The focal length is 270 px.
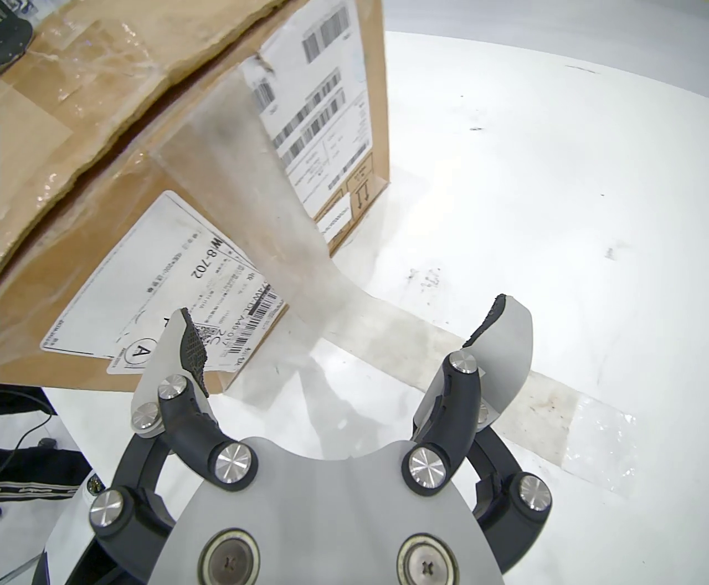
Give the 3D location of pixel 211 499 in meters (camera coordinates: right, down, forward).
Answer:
(-0.025, 0.042, 0.051)

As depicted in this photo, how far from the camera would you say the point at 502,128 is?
0.809 ft

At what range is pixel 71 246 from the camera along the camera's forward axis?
0.273 ft

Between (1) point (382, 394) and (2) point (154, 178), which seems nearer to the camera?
(2) point (154, 178)

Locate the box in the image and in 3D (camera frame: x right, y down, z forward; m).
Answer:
(111, 166), at (-0.074, -0.039, 0.084)

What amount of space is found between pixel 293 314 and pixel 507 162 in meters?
0.236

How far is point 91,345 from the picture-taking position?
0.347 ft

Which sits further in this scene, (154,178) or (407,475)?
(154,178)

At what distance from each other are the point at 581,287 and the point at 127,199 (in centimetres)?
26.8

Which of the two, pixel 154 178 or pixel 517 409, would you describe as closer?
pixel 154 178

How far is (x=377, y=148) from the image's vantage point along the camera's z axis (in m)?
0.195

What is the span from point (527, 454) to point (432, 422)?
144 mm

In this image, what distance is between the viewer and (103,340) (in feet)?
0.357

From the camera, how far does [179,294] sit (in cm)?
12.6

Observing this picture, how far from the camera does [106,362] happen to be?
114mm

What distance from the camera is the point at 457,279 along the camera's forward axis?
0.202 m

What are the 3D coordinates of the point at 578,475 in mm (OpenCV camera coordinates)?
(145, 113, 142)

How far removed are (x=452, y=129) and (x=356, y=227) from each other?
14.8cm
